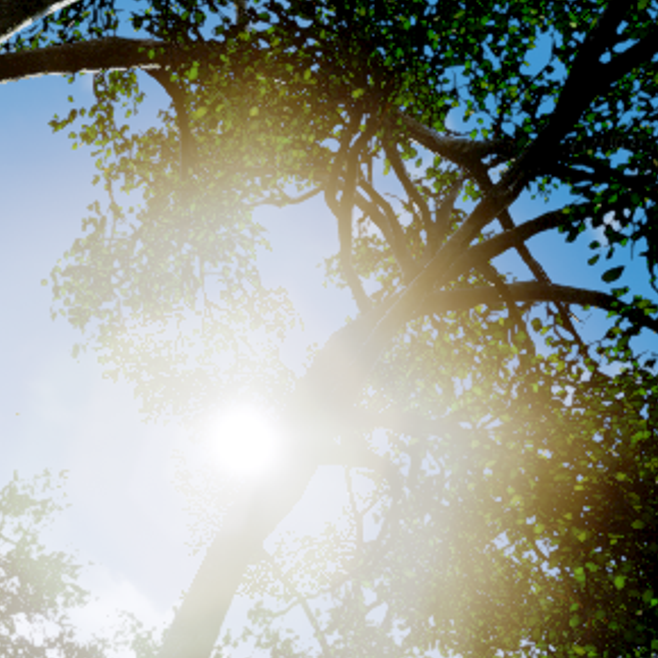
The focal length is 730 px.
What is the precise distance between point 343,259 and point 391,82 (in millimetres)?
3055

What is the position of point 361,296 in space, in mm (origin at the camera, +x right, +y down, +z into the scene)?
(469, -450, 13227)

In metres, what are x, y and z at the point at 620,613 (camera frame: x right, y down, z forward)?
(3.65, 3.69, 9.46)

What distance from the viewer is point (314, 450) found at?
9901mm

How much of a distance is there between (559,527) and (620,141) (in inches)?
190

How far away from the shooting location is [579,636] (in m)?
14.9

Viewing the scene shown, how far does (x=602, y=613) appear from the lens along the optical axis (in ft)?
30.8

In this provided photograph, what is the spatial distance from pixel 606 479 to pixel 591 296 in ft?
23.2

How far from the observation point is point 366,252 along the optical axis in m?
19.8

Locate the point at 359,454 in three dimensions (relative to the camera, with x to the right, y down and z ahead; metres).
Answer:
(0.47, 2.23, 12.53)

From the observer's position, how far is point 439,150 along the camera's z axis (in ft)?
51.0

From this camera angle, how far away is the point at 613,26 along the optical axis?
8.11 m

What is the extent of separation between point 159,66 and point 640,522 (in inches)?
457

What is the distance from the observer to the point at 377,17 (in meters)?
13.5

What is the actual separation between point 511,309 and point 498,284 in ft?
1.88

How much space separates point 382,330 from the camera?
9785 millimetres

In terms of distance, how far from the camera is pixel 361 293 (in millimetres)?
13234
